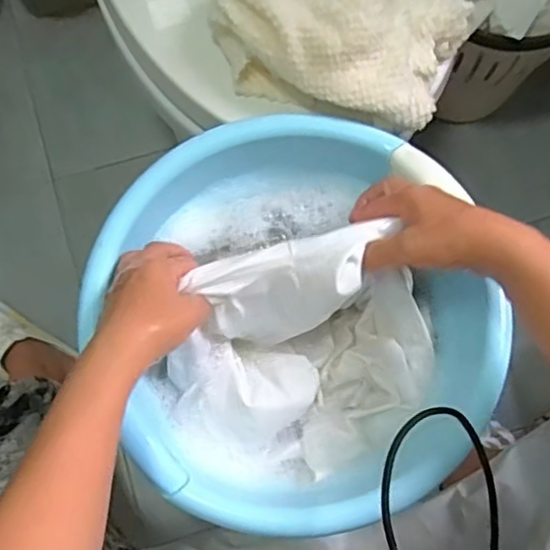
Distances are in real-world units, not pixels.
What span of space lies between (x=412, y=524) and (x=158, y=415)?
29.6 cm

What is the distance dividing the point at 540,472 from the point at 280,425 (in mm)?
238

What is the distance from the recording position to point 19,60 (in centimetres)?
109.3

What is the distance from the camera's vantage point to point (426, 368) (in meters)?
0.557

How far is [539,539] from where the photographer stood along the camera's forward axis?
0.484 m

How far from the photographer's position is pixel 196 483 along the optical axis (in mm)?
471

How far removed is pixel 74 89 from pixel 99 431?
0.827 metres

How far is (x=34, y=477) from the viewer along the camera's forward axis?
1.131 feet

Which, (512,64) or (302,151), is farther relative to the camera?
(512,64)

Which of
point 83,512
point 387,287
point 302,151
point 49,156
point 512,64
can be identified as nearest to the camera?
point 83,512

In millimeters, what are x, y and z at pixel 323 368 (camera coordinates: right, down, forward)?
(44, 85, 548)

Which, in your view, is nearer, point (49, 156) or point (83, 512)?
point (83, 512)

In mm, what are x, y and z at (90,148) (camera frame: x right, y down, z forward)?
(-306, -207, 1039)

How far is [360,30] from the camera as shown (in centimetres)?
51.2

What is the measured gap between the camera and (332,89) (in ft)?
1.744

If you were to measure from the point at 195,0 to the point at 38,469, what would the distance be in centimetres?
47.5

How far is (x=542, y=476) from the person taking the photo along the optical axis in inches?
21.12

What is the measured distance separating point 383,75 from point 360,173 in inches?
3.60

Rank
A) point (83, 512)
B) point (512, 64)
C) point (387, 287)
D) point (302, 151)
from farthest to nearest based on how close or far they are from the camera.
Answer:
point (512, 64), point (302, 151), point (387, 287), point (83, 512)

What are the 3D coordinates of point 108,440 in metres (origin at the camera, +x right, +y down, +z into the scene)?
(-0.109, 0.109, 0.394)

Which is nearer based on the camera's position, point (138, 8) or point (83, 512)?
point (83, 512)

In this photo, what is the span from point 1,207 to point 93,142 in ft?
0.603

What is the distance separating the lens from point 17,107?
106.9 cm
